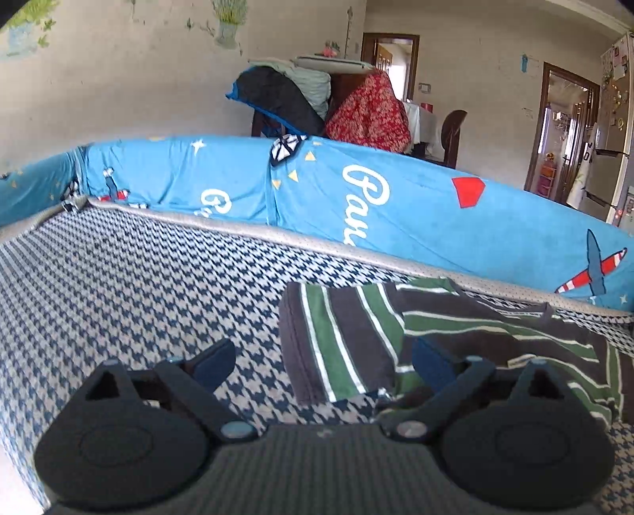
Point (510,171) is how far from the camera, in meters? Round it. 3.07
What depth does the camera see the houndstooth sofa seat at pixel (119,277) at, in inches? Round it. 15
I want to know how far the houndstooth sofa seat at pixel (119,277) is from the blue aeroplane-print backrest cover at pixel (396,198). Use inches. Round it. 18
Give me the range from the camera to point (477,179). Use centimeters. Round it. 44
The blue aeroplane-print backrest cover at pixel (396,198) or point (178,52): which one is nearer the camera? blue aeroplane-print backrest cover at pixel (396,198)
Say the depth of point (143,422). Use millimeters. 55
